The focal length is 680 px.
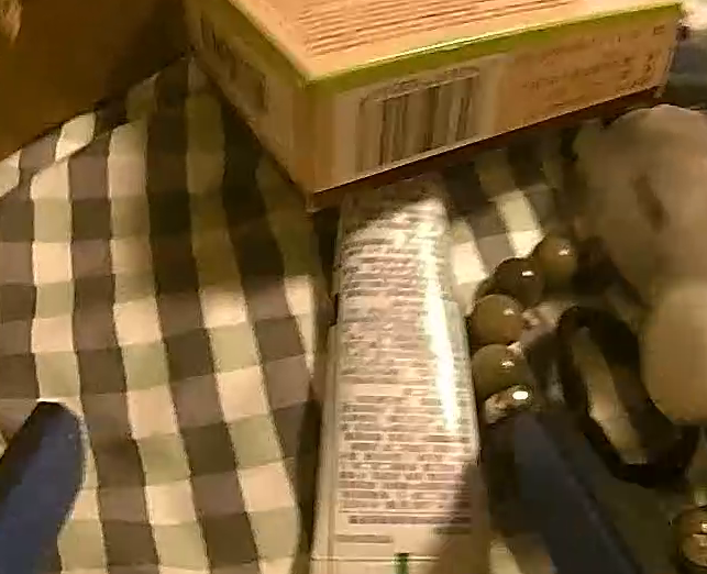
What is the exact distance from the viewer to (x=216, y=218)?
5.92 inches

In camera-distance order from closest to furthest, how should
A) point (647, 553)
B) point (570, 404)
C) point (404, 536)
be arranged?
point (647, 553)
point (404, 536)
point (570, 404)

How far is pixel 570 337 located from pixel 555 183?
45 mm

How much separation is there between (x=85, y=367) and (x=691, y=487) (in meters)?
0.131

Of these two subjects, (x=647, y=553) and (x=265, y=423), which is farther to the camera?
(x=265, y=423)

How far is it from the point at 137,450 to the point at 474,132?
91 millimetres

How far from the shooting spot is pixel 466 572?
11.5 cm

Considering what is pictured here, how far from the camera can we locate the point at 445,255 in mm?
142

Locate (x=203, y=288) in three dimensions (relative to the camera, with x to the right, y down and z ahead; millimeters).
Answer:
(-32, 1, 141)

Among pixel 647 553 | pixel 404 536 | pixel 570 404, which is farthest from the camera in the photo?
pixel 570 404

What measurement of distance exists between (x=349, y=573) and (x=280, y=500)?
0.064ft

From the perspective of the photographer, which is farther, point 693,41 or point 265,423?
point 693,41

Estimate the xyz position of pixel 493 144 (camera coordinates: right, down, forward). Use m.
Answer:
(0.030, -0.030, 0.140)

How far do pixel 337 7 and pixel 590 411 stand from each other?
0.098m

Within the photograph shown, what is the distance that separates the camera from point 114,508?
118 mm

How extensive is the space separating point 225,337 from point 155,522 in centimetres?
4.1

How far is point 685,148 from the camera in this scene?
0.133 m

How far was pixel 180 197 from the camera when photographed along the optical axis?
0.151 metres

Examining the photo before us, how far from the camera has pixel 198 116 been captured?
162 mm

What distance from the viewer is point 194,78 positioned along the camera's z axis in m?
0.170

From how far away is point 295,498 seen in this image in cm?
12.4

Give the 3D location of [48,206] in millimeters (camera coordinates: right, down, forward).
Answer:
(-70, -18, 144)

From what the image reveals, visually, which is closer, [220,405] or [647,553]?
[647,553]
